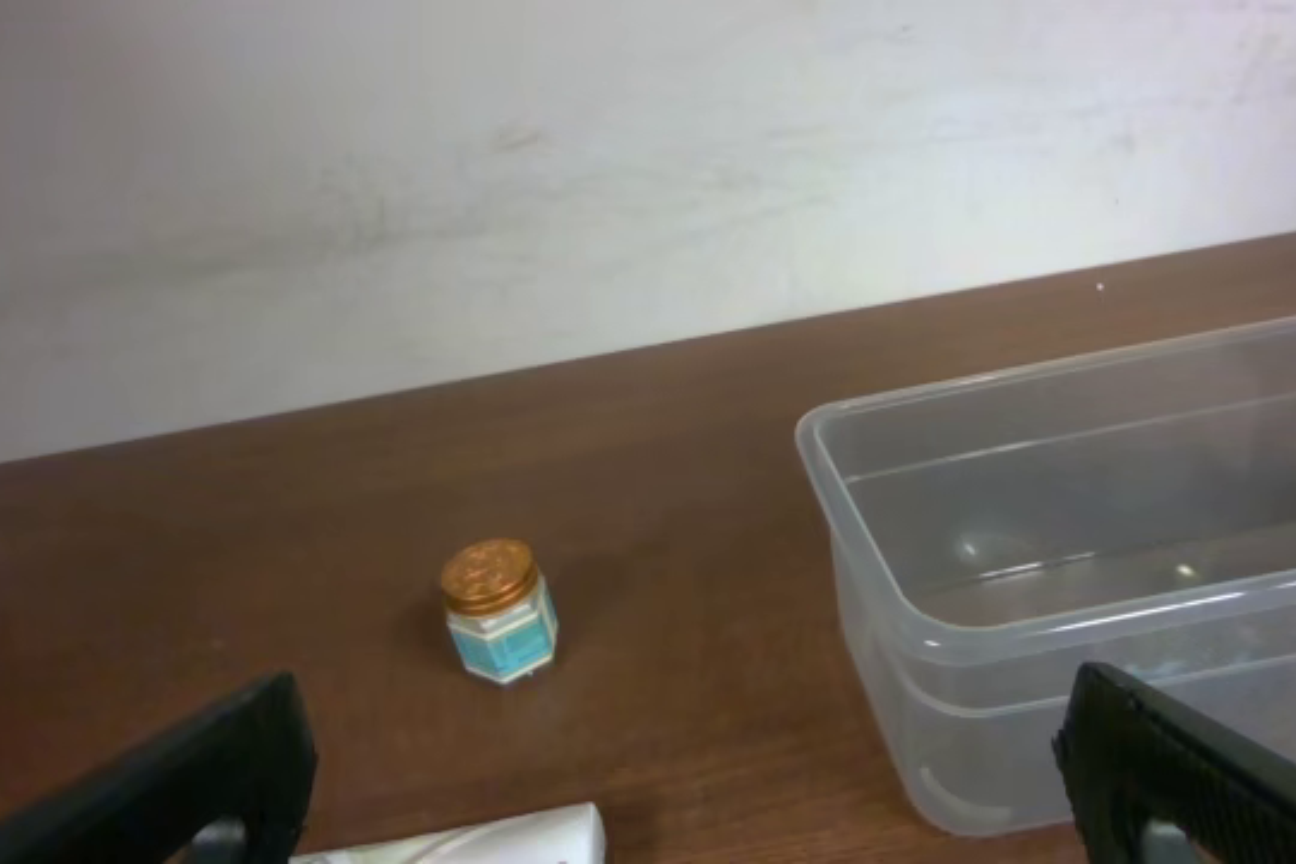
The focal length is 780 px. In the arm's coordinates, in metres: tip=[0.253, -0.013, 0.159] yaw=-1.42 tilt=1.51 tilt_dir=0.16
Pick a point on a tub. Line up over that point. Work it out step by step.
Tub: at (1232, 666)
Spot straight below the gripper: below the picture
Gap right in the picture ≈ 0.134 m
Gap up in the picture ≈ 0.084 m
Picture right, in the arm's axes = (cos(yaw), sin(yaw)) = (cos(-1.42), sin(-1.42)) = (0.150, -0.989)
Picture up, in the arm's axes = (-sin(yaw), cos(yaw)) = (0.989, 0.150)
Move = gap right · picture right + gap up · picture up = 0.134 · (0.150, -0.989) + 0.084 · (0.989, 0.150) = (0.103, -0.120) m
New position = tip + move = (0.253, -0.013) + (0.103, -0.120) = (0.356, -0.133) m
Length of the move = √(0.103² + (-0.120)²) = 0.158 m
Lined up to begin with (within 0.02 m)? 0.158 ≥ 0.02, so no
